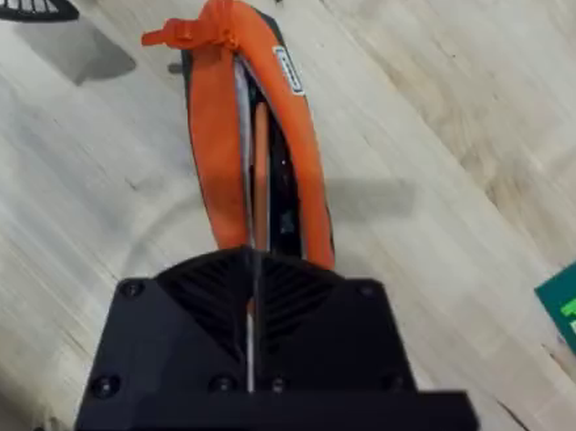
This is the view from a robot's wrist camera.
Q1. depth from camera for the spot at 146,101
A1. Close to 37.5 cm.

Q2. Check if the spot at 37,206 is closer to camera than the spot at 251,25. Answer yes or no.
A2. No

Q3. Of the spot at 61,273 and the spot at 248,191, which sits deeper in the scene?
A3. It would be the spot at 61,273.

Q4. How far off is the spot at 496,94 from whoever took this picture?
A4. Somewhere near 40.9 cm.

